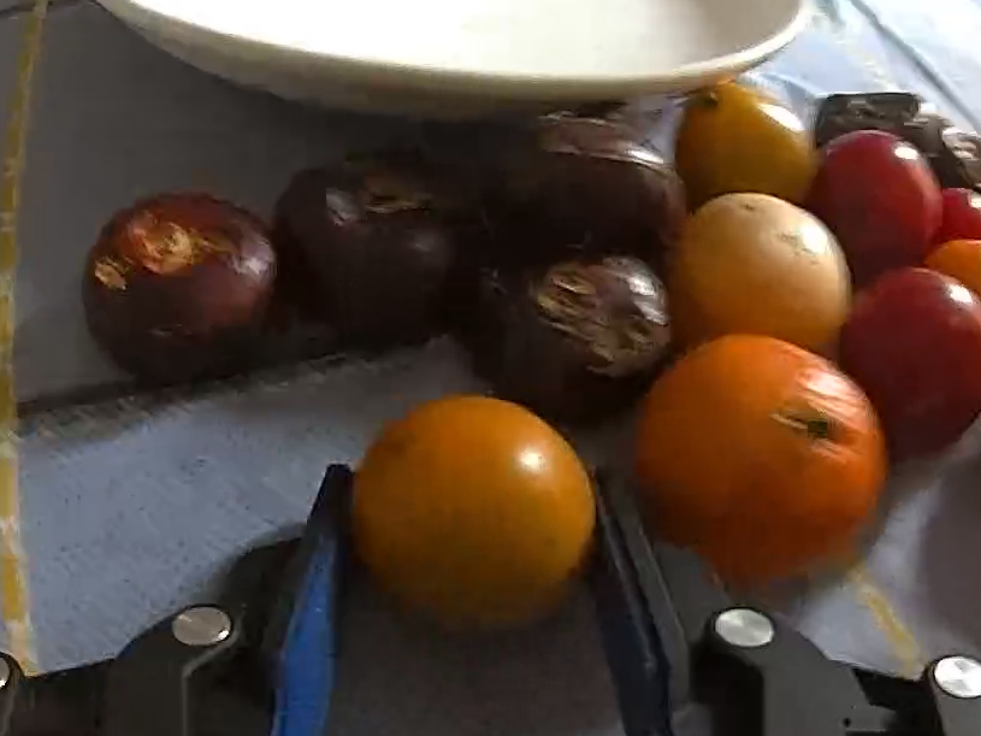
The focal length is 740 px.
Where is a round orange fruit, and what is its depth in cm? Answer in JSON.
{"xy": [472, 508], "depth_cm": 9.6}
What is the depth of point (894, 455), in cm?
13.9
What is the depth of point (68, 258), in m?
0.153
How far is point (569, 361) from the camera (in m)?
0.132
